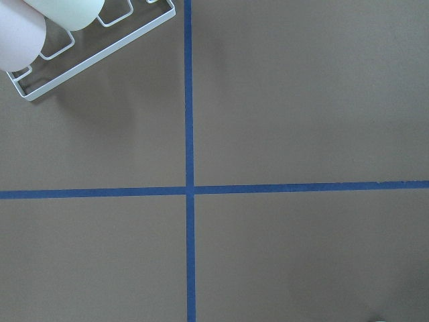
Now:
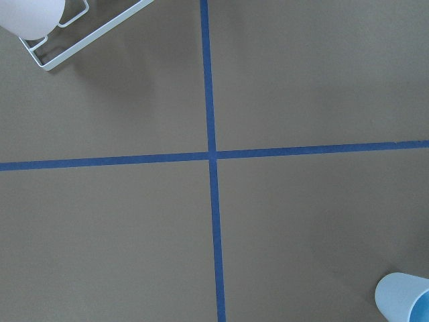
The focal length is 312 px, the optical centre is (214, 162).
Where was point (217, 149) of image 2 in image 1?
[195, 184]
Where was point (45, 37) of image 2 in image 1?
[29, 69]
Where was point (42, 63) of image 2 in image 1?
[25, 93]
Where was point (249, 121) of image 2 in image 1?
[229, 157]
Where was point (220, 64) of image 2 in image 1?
[201, 99]
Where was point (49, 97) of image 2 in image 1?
[29, 127]
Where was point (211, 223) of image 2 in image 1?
[185, 261]
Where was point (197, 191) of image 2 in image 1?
[172, 227]
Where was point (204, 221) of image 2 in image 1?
[178, 259]
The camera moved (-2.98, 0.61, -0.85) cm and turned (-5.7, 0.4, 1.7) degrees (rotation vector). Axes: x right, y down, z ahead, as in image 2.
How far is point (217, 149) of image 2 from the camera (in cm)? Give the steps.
Match in image 1: (195, 184)
Lens distortion: small
Without the rotation = (195, 184) rotated by (5.7, -0.4, -1.7) degrees = (193, 154)
Shift in x = 193 - 217 = -24 px
Pixels from centre = 193 - 214 = -21 px
Depth = (focal length · move right - pixels from centre · move ahead) / shift = (312 · (-2.98) - (-21) · (-0.85)) / (-24) = (-929.76 - 17.85) / (-24) = -947.61 / (-24) = 39.5 cm
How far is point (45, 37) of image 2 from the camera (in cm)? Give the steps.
Match in image 1: (29, 69)
Lens distortion: small
Without the rotation = (29, 69) rotated by (5.7, -0.4, -1.7) degrees = (16, 39)
Shift in x = 16 - 45 = -29 px
Pixels from centre = 16 - 214 = -198 px
Depth = (focal length · move right - pixels from centre · move ahead) / shift = (312 · (-2.98) - (-198) · (-0.85)) / (-29) = (-929.76 - 168.3) / (-29) = -1098.06 / (-29) = 37.9 cm
